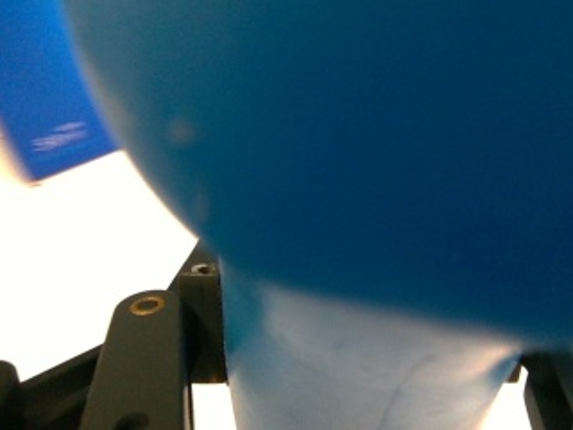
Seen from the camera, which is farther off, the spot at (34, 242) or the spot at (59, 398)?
spot at (34, 242)
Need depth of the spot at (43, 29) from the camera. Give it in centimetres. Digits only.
27.9
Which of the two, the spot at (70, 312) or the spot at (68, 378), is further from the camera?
spot at (70, 312)
